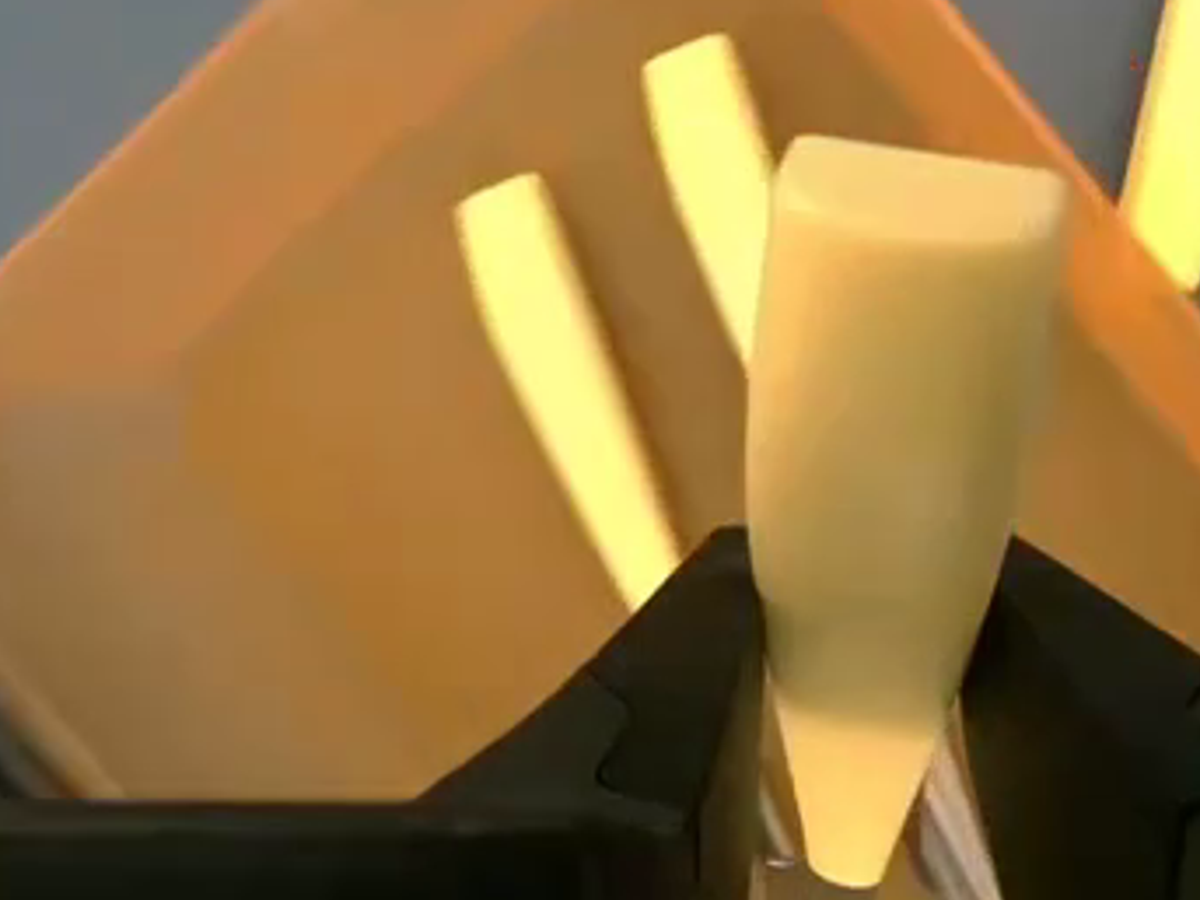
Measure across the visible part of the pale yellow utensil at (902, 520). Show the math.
Actual size ≈ 2.1 cm
Edges: (746, 500), (1009, 535)
Size in the image = √((1009 - 746)² + (535 - 500)²) = 265 px
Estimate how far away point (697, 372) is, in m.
0.227
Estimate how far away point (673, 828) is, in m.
0.056
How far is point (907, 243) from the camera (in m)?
0.073
